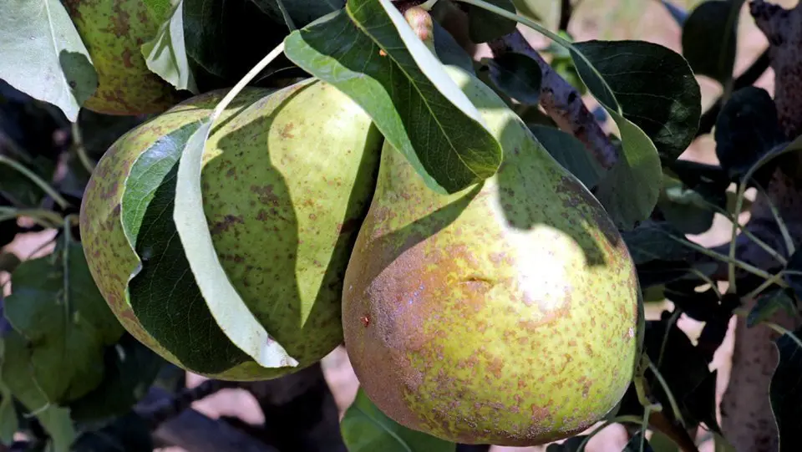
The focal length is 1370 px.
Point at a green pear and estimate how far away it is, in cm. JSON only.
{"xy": [493, 297], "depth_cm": 31.8}
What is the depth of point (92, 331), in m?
0.486
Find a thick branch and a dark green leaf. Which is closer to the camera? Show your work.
Thick branch: pixel (562, 102), depth ≈ 47.7 cm
Dark green leaf: pixel (168, 256), depth ≈ 33.4 cm
Compare the depths: 33.4 < 47.7
Closer: dark green leaf
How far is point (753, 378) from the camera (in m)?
0.522
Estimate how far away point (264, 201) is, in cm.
34.0
